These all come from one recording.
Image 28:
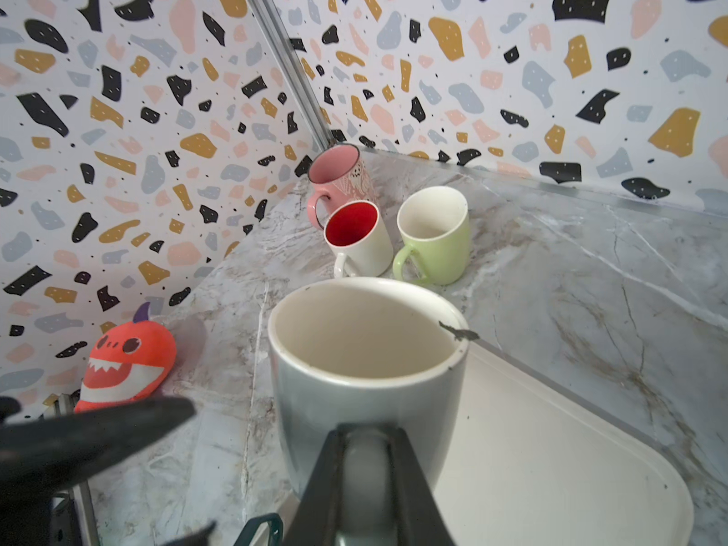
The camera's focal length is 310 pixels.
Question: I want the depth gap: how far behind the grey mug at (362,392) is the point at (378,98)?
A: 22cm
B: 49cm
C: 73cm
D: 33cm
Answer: B: 49cm

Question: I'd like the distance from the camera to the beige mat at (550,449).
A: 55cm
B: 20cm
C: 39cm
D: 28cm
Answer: D: 28cm

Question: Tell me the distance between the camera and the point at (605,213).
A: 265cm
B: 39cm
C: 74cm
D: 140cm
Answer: B: 39cm

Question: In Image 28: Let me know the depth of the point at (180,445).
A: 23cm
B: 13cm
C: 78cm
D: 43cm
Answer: D: 43cm

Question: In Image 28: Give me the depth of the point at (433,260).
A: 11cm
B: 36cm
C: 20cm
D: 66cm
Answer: B: 36cm

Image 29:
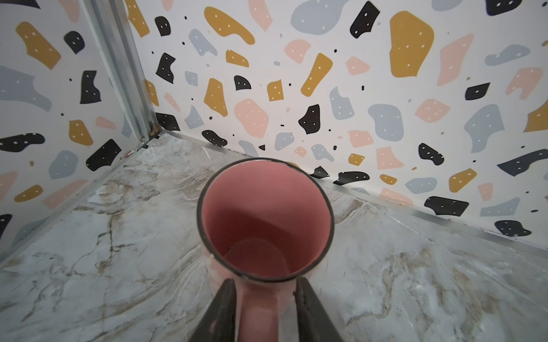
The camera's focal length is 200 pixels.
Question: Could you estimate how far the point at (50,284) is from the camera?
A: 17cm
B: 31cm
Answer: A: 17cm

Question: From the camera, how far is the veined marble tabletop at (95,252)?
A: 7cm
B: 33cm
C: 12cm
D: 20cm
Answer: D: 20cm

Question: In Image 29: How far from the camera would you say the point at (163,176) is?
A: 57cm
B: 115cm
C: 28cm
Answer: C: 28cm

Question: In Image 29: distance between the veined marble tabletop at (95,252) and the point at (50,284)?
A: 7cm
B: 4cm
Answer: B: 4cm

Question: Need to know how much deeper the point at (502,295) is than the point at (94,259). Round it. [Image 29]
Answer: 4cm

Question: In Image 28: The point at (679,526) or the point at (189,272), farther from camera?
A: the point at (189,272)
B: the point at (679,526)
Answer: A: the point at (189,272)

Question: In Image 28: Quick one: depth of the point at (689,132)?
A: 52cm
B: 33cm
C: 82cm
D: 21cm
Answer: B: 33cm

